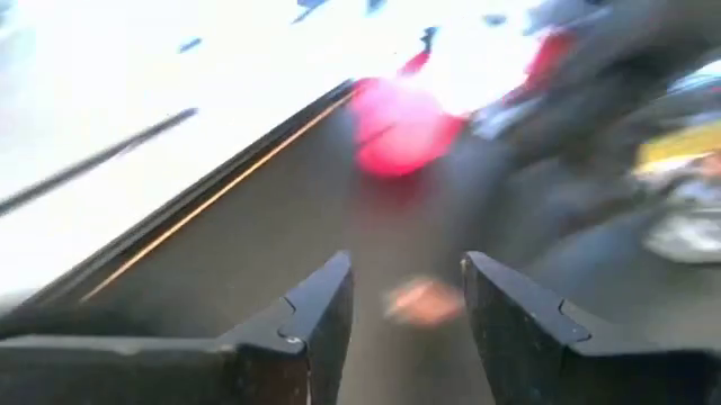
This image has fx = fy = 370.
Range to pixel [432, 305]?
About 36.6 cm from the camera.

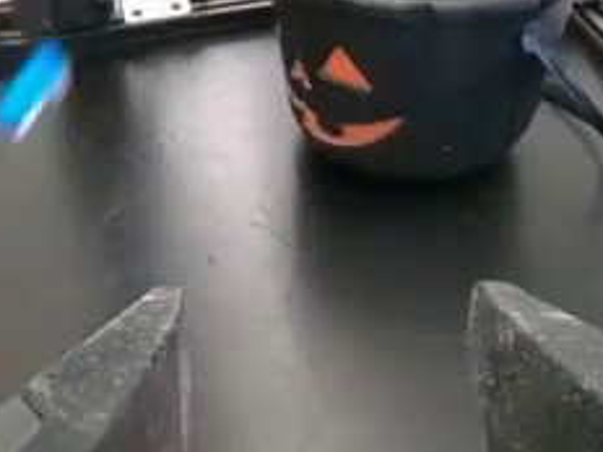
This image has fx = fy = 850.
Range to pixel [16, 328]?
About 43.4 cm from the camera.

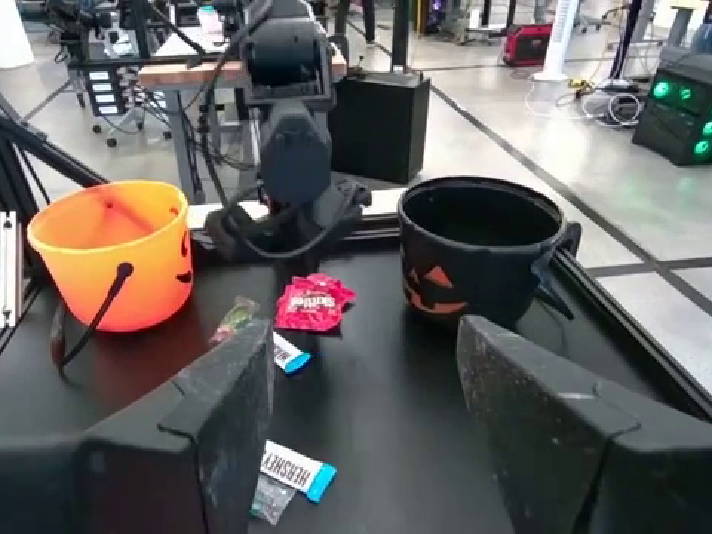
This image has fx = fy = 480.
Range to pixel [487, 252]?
About 47.4 cm from the camera.

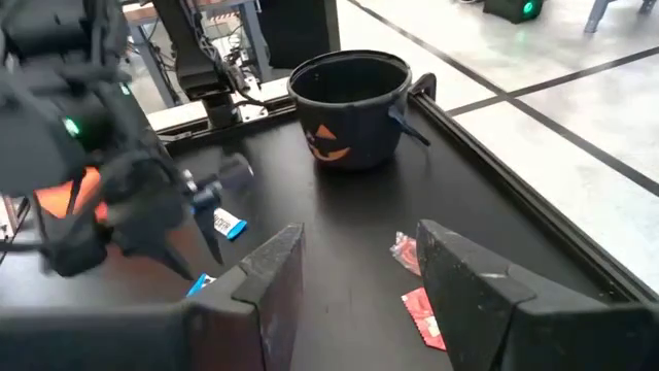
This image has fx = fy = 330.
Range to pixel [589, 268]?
About 36.4 cm from the camera.

